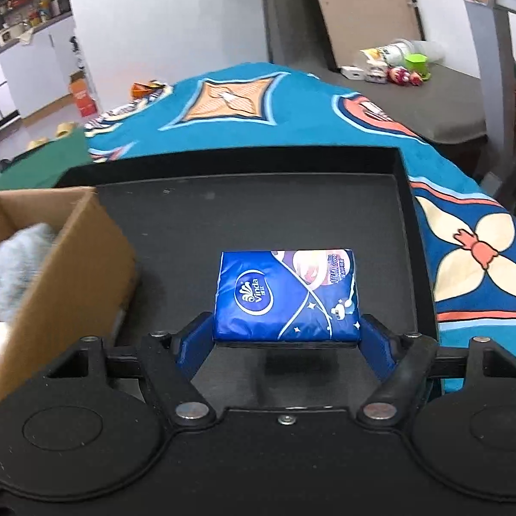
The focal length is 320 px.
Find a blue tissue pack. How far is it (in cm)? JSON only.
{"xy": [287, 296], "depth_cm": 13.3}
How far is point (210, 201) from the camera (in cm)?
30.4
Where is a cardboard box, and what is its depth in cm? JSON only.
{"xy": [77, 259], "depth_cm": 16.4}
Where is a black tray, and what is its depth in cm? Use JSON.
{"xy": [257, 225], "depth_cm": 27.9}
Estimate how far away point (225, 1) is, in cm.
119.3
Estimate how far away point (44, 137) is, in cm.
161.4
